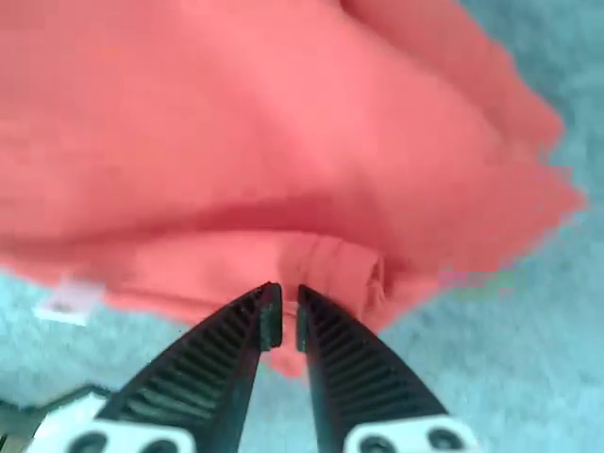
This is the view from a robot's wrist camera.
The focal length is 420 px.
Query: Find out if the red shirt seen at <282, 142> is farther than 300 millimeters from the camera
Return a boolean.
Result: false
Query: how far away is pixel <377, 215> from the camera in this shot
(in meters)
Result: around 0.154 meters
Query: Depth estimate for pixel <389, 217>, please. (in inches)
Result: around 6.0 inches
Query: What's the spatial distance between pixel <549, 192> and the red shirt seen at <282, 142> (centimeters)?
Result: around 9.1 centimeters
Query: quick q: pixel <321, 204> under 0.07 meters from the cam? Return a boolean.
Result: false
